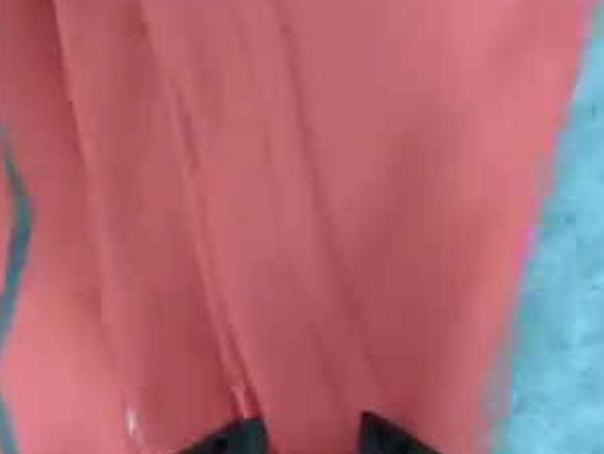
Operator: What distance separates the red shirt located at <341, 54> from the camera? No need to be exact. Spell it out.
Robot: five inches
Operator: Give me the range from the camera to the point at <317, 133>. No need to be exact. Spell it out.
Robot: five inches
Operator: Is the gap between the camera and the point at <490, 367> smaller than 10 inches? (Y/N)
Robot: Y
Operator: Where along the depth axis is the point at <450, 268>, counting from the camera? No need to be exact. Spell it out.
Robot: five inches
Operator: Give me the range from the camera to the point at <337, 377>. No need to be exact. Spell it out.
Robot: five inches
